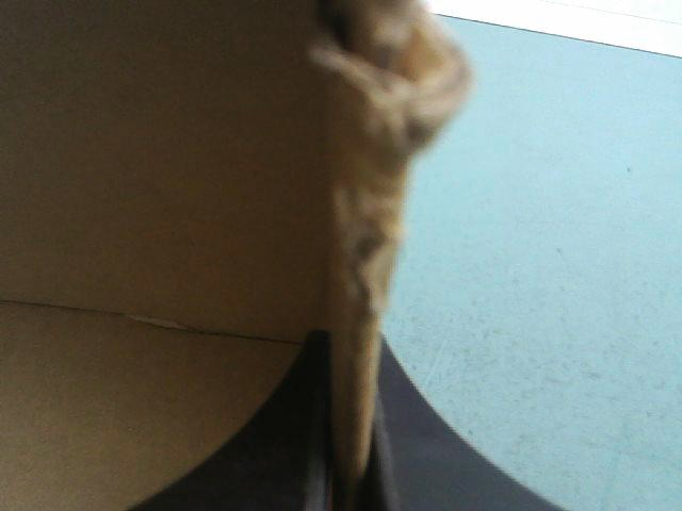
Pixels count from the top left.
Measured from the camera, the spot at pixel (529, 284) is 27.1 centimetres away.
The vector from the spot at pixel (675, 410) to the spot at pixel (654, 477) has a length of 3.5 centimetres.
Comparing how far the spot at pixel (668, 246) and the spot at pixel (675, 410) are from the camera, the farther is the spot at pixel (668, 246).
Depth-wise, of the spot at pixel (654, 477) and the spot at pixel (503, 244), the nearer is the spot at pixel (654, 477).
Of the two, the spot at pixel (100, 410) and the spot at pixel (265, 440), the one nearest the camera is the spot at pixel (265, 440).
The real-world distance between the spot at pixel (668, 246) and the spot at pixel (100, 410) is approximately 29.5 centimetres.
